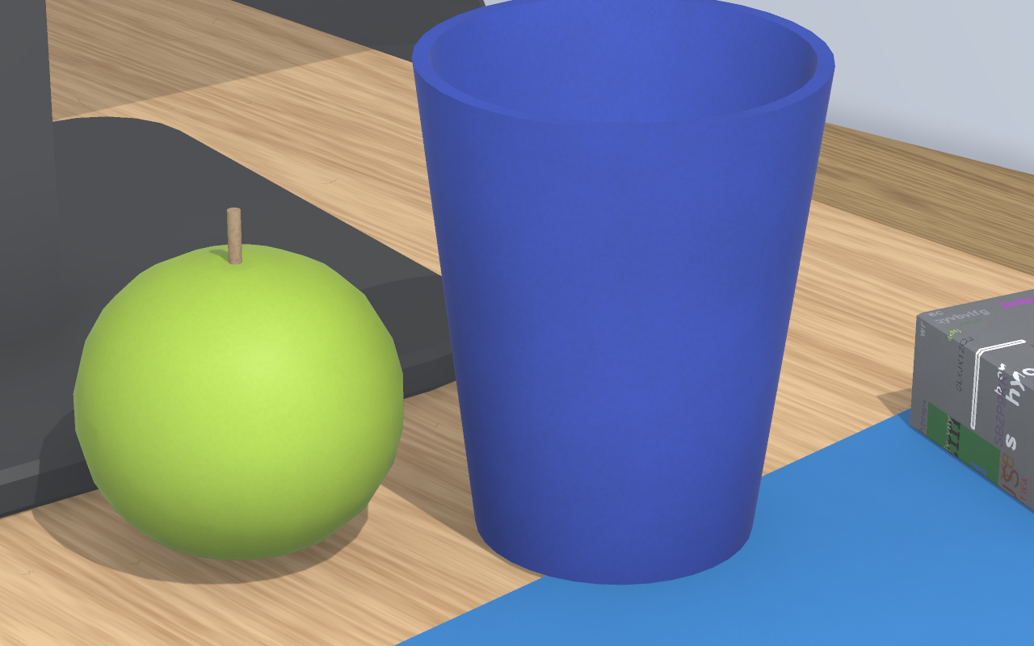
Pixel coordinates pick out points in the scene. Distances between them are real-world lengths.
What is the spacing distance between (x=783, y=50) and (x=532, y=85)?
4.9 cm

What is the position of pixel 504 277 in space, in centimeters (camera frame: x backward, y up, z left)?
(-54.8, 0.8, 0.2)

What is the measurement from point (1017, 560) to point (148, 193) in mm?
242

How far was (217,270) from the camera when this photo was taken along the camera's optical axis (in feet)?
1.854

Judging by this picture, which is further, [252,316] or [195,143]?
[195,143]

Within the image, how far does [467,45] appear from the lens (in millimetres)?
579

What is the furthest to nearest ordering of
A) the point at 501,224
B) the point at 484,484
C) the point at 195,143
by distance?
the point at 195,143
the point at 484,484
the point at 501,224

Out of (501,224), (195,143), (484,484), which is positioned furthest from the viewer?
(195,143)

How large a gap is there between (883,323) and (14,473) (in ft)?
0.655

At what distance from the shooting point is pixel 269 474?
0.553 meters

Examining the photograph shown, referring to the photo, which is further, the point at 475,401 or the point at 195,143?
the point at 195,143

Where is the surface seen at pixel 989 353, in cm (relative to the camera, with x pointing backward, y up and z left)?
(-60.6, -0.6, -9.2)

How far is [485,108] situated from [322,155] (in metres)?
0.249

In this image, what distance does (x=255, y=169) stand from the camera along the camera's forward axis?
2.525 feet

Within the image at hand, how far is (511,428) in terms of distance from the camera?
0.564 meters

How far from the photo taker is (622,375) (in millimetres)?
550

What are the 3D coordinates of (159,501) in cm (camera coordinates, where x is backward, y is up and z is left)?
(-55.8, -3.2, 6.4)

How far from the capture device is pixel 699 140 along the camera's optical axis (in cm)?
52.8

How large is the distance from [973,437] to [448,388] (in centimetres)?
11.1

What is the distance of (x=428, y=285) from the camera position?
0.677 meters

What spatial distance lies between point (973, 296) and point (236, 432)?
214 mm

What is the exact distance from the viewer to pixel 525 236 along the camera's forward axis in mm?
541
